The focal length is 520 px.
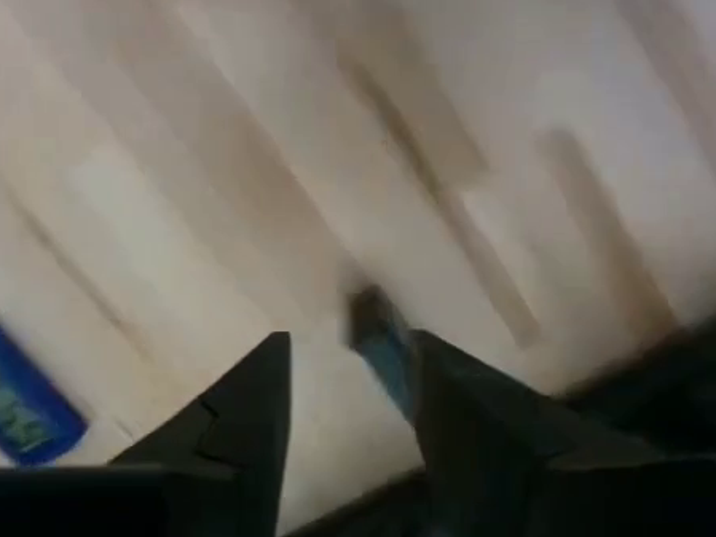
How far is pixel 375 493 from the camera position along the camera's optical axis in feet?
0.756

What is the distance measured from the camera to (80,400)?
0.216m

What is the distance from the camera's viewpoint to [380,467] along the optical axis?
0.743ft

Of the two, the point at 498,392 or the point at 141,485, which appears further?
the point at 498,392

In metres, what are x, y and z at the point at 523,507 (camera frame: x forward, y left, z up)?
(0.062, -0.019, -0.028)

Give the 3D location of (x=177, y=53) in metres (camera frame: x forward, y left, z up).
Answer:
(0.170, 0.061, 0.073)

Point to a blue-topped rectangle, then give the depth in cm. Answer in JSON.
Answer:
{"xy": [2, 392], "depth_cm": 20.4}

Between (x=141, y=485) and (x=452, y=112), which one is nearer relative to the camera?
(x=141, y=485)

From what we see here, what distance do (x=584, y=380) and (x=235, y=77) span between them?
0.570 ft

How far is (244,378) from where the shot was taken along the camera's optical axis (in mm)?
80

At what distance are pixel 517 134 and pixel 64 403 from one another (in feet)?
0.699

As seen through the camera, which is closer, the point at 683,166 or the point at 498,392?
the point at 498,392

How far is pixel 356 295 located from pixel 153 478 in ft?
0.541

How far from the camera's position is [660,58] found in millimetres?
172

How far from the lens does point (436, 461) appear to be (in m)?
0.090

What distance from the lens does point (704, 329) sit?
0.673ft

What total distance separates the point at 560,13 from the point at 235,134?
0.111 metres

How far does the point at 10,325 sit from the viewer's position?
0.205 metres
